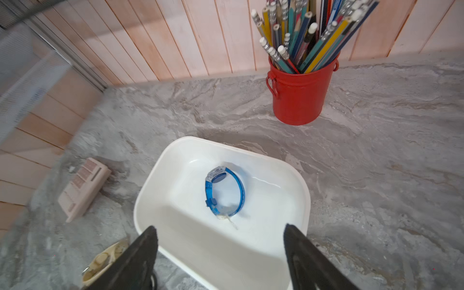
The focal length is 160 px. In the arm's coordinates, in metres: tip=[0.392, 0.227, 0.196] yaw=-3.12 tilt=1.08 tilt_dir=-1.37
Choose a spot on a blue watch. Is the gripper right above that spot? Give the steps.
Blue watch: at (218, 173)
Spot straight below the gripper: (263, 250)
Gap right in the picture ~ -0.058 m
Gap up in the picture ~ 0.104 m
Picture right, in the arm's axes = (cos(yaw), sin(yaw)) = (cos(-3.12), sin(-3.12)) = (-1.000, -0.022)
Picture up, in the arm's axes = (-sin(yaw), cos(yaw)) = (0.022, -1.000)
Move = gap right * picture right + gap up * picture up = -0.058 * (-1.000, -0.022) + 0.104 * (0.022, -1.000) = (0.060, -0.103) m
New position = tip + move = (0.392, 0.227) + (0.060, -0.103) = (0.452, 0.124) m
Distance to move = sqrt(0.060**2 + (-0.103)**2) = 0.119 m
Lined up (within 0.02 m)? 0.119 >= 0.02, so no
